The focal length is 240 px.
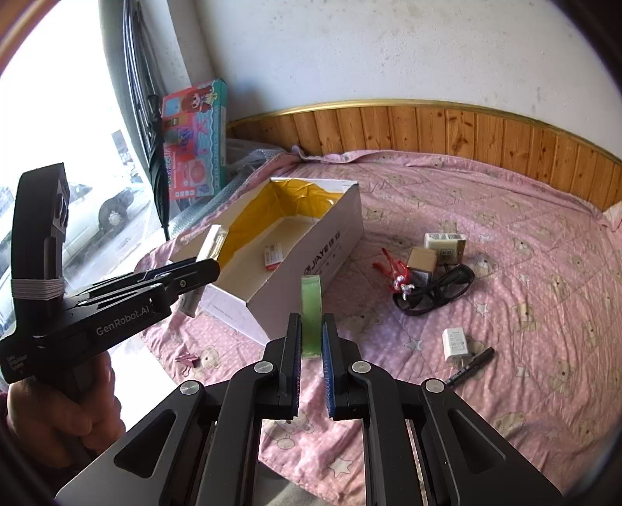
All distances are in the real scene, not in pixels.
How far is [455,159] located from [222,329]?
757 millimetres

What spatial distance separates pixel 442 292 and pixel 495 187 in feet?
1.538

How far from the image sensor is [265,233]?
0.570 meters

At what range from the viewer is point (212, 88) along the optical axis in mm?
717

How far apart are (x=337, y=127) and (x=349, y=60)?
254mm

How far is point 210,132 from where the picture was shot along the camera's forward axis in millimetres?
780

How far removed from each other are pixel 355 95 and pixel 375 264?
58.5 cm

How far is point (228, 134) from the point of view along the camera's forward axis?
1.016 m

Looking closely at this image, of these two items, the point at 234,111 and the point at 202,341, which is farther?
the point at 234,111

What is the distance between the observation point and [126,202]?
3.488 m

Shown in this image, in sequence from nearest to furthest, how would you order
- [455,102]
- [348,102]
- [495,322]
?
[495,322], [455,102], [348,102]

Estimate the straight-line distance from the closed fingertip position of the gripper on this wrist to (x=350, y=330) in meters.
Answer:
0.222

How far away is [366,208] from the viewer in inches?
22.48

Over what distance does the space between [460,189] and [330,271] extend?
46.7 cm

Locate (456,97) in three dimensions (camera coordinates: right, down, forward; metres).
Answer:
(0.423, -0.455, 0.469)

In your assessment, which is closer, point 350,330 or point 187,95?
point 350,330

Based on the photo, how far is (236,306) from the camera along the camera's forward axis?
286 mm

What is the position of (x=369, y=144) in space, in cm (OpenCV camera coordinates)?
(20.8, -38.5, 73.5)

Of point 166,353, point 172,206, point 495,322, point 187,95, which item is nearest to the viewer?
point 495,322

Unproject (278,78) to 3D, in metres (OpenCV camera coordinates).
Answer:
(-0.114, -0.680, 0.720)

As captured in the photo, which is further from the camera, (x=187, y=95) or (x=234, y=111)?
(x=234, y=111)

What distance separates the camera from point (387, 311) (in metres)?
0.348

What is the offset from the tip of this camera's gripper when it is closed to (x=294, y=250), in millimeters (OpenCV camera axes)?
(-18, -46, 181)

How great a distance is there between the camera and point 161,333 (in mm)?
404

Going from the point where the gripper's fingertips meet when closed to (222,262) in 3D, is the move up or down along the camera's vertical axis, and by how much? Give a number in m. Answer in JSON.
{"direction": "up", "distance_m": 0.027}

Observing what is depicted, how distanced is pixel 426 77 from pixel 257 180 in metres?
0.665

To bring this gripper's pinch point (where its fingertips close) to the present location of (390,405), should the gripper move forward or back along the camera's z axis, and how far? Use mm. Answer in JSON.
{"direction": "back", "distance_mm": 70}
